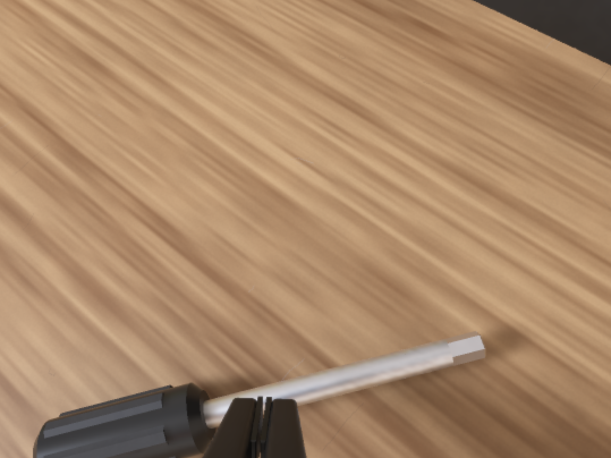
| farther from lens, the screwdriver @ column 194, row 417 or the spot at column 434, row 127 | spot at column 434, row 127 |
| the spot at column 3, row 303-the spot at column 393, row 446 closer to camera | spot at column 393, row 446 |
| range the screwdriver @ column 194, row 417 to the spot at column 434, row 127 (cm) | 13 |
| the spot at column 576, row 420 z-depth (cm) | 16 |
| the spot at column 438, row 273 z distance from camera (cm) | 18 |
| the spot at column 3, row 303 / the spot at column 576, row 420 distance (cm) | 19 |
